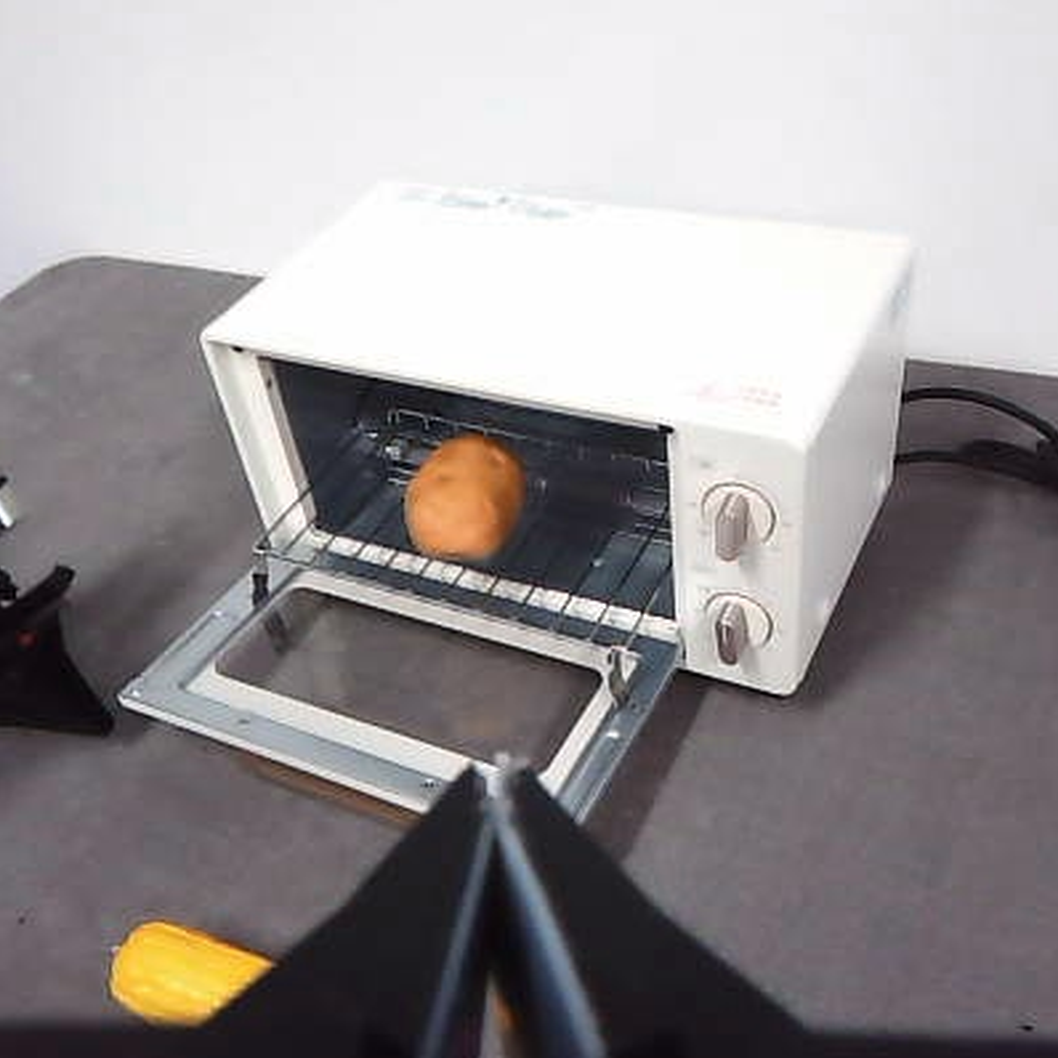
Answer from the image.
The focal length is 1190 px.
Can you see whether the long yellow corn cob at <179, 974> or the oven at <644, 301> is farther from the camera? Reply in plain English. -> Out of the long yellow corn cob at <179, 974> and the oven at <644, 301>, the one further from the camera is the oven.
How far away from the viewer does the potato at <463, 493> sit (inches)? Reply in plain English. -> From the viewpoint of this photo, the potato at <463, 493> is 26.9 in away.
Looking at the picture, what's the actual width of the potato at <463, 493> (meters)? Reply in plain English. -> The true width of the potato at <463, 493> is 0.067 m.
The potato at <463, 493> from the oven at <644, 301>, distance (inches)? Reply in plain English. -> Measured point to point, the potato at <463, 493> and the oven at <644, 301> are 5.8 in apart.
